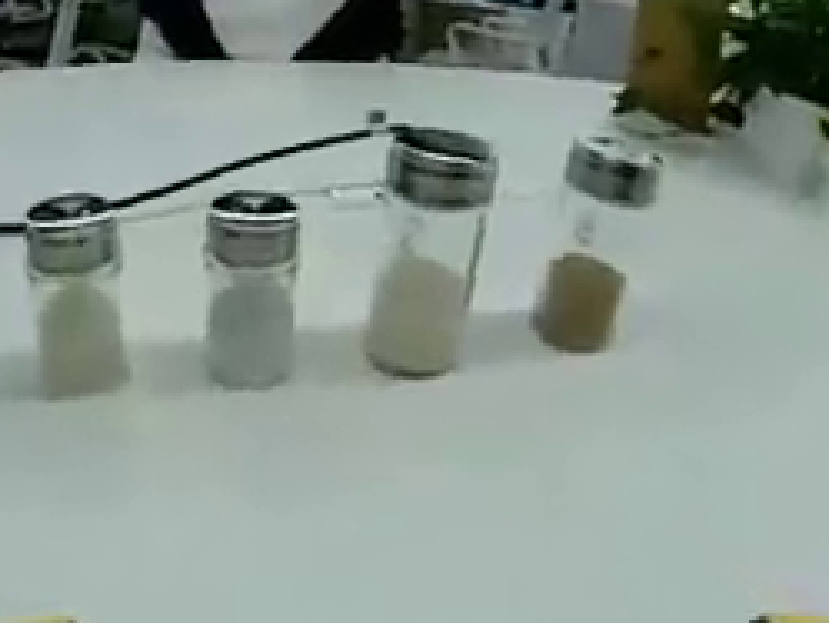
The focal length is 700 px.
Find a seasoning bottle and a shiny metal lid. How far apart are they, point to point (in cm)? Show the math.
Seasoning bottle: pixel (614, 178), depth ≈ 37.8 cm
Shiny metal lid: pixel (74, 238), depth ≈ 28.3 cm
Offset in the image plane ≈ 26.5 cm
Depth offset = 37.8 − 28.3 = 9.5 cm
Distance = √(offset in the image plane² + depth offset²) = √(26.5² + 9.5²) = 28.2 cm
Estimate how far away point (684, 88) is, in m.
1.063
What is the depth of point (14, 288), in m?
0.388
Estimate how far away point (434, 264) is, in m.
0.348
